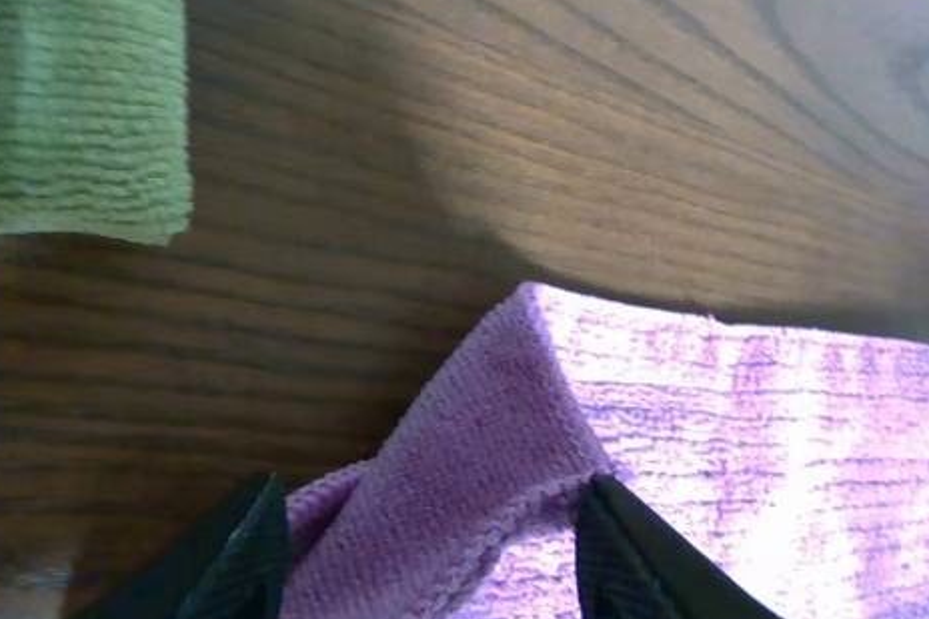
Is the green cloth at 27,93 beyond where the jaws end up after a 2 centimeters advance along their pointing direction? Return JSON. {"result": false}
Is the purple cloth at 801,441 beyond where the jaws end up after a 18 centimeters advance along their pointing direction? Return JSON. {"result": false}
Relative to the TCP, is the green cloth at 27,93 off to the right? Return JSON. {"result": false}
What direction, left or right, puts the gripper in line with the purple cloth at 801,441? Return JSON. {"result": "right"}
